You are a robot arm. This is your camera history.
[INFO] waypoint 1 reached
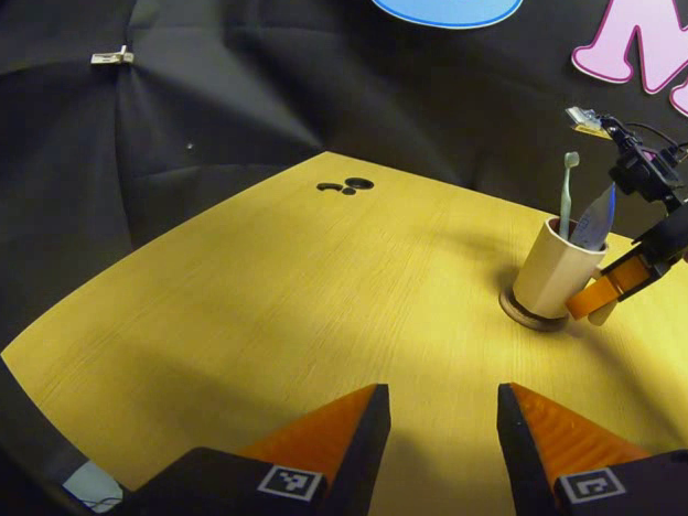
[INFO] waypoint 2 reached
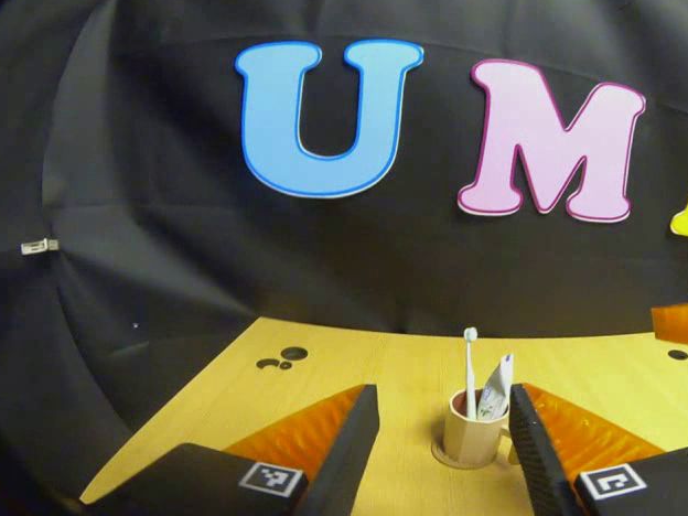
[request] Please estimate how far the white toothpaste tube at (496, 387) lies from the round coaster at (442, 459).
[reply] 148 mm
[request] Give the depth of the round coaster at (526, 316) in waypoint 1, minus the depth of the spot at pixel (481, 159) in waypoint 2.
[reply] -200 mm
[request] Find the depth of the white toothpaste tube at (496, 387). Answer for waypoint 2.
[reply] 372 mm
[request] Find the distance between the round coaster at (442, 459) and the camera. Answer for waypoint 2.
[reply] 396 mm
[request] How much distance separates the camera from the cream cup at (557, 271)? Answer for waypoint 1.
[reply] 313 mm
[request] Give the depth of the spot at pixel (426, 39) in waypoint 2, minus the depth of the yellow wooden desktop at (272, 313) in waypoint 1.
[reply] 155 mm
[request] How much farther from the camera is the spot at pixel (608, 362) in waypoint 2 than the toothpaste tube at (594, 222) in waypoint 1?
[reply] 258 mm
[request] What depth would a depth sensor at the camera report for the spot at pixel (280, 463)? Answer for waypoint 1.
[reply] 96 mm
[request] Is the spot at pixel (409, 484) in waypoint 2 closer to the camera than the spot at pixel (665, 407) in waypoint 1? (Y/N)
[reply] N
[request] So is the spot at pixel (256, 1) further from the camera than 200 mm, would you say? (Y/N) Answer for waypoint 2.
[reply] Y
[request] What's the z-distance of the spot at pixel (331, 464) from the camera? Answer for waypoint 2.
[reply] 91 mm
